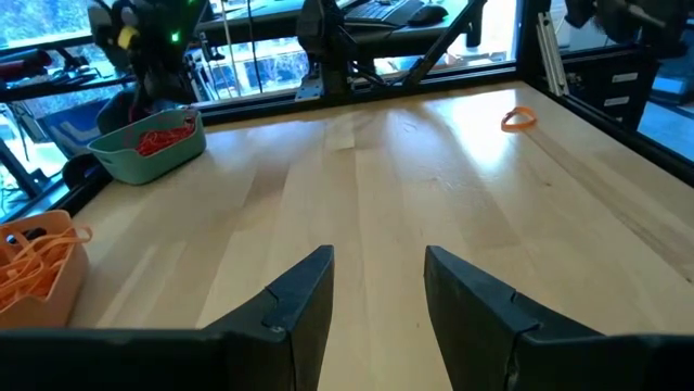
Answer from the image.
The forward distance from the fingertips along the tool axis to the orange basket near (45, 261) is 184 millimetres.
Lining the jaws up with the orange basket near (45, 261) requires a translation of 292 millimetres to the left and 108 millimetres down.
